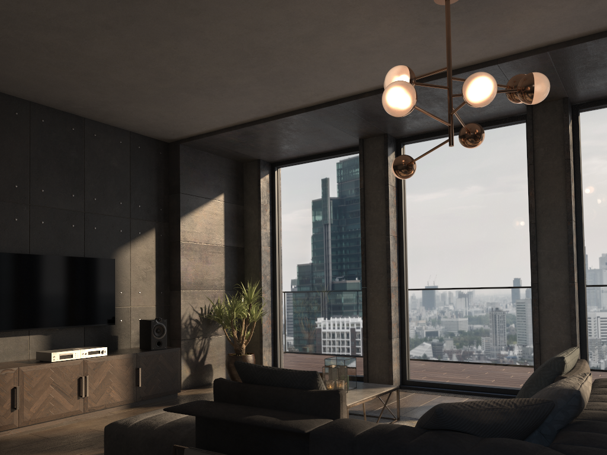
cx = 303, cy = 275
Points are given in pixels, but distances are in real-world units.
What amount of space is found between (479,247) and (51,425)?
4.65 meters

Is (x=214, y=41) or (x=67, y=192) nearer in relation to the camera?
(x=214, y=41)

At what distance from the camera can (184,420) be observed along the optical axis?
3162 mm

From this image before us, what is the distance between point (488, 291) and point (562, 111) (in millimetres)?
1965

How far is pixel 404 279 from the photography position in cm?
627

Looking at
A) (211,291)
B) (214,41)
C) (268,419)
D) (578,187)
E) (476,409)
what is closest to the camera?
(476,409)

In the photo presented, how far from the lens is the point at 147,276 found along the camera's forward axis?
6.21m

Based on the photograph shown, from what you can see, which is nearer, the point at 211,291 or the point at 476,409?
the point at 476,409

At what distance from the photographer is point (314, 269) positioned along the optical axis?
23.1ft

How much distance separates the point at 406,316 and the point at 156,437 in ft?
12.8

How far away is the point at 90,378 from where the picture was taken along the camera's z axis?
16.3ft

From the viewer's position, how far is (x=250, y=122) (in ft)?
19.1

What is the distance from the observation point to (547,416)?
6.79ft

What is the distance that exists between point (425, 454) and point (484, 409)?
0.34 meters

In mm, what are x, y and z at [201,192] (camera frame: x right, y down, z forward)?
(-1307, -1070, 6729)

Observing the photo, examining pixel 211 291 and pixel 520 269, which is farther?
pixel 211 291

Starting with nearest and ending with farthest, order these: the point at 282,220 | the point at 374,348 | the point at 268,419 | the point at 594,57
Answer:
the point at 268,419 < the point at 594,57 < the point at 374,348 < the point at 282,220

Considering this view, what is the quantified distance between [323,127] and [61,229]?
118 inches

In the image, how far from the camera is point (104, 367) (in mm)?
5082

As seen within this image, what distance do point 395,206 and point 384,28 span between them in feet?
8.85

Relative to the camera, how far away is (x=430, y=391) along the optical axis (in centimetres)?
593

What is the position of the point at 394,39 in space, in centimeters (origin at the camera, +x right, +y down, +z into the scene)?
(69, -180, 399)

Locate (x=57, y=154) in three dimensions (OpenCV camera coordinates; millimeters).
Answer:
(-2496, -1225, 5317)
